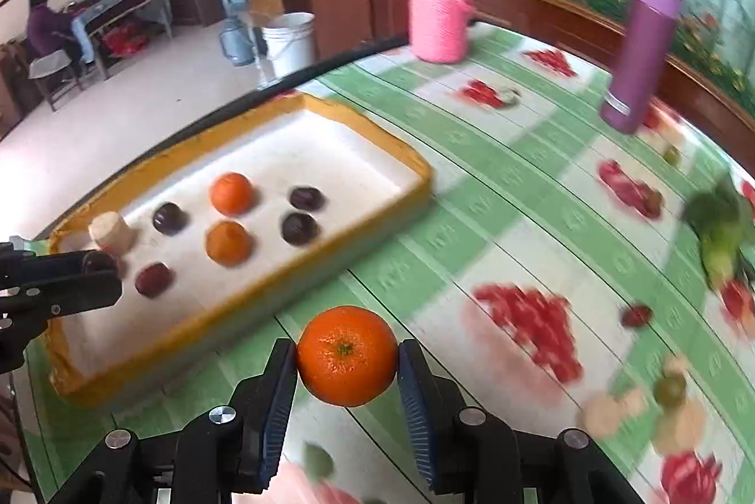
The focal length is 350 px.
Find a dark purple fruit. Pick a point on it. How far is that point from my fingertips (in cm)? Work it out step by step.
Where the fingertips would meet: at (345, 354), depth ≈ 12.9 cm
Dark purple fruit: at (298, 227), depth ≈ 24.3 cm
Ahead = object depth − fingertip depth = 24.3 − 12.9 = 11.4 cm
Right of the fingertips ≈ -3.1 cm
Down from the fingertips ≈ -5.7 cm
Distance = √(ahead² + right² + down²) = √(11.4² + (-3.1)² + (-5.7)²) = 13.1 cm
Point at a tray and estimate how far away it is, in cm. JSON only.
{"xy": [298, 139], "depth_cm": 32.8}
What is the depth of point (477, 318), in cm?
21.3
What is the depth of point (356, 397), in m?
0.109
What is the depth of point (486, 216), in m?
0.258
